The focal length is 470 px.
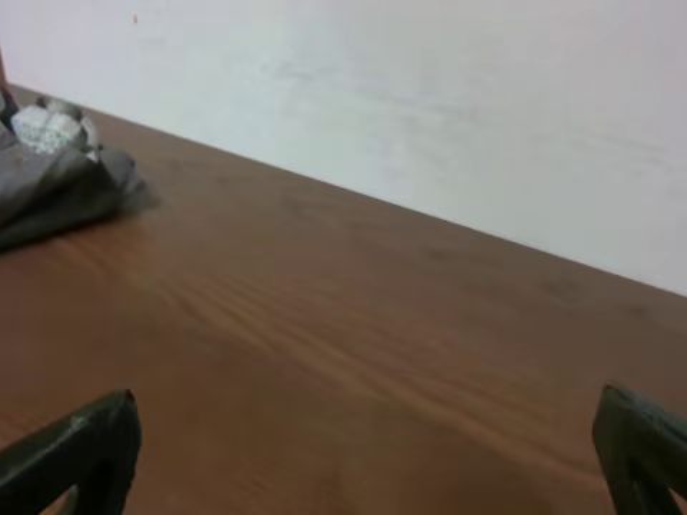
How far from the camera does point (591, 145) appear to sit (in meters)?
0.518

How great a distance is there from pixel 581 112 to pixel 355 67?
28.3cm

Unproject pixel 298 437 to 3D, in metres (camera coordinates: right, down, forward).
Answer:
(-0.028, 0.114, 0.297)

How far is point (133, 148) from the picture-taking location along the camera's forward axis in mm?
704

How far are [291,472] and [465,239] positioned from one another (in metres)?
0.393

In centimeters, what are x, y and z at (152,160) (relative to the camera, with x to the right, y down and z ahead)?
(-27.1, -13.8, 66.9)

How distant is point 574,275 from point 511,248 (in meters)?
0.081

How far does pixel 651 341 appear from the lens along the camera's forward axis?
0.445 meters

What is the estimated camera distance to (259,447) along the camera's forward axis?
287 mm

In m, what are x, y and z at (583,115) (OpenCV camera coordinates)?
(0.271, -0.161, 0.510)

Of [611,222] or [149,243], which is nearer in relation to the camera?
[149,243]

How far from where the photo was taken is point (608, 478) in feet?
0.292

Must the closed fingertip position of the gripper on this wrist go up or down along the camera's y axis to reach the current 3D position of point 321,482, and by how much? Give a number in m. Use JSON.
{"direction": "down", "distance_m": 0.097}

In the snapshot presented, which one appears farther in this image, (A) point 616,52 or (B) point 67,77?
(B) point 67,77

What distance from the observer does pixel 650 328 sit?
46.2 centimetres

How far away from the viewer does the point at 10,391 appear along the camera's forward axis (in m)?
0.300

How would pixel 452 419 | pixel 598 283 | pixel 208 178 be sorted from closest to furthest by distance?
pixel 452 419, pixel 598 283, pixel 208 178

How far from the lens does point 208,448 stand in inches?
11.09

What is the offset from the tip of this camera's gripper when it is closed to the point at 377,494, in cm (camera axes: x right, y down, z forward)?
(1.6, 10.4, 17.4)

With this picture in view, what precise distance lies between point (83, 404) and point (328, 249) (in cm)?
28.1

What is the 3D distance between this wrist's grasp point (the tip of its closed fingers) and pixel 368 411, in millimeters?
240

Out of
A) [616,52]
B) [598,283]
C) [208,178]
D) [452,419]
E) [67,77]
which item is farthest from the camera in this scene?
[67,77]

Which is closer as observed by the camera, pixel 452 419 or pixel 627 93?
pixel 452 419

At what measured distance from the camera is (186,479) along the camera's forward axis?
0.262 m

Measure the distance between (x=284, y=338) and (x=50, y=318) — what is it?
17.7 cm

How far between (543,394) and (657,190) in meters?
0.305

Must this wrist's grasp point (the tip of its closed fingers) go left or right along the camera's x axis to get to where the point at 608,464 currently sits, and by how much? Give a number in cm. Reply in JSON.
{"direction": "right", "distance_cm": 4.9}
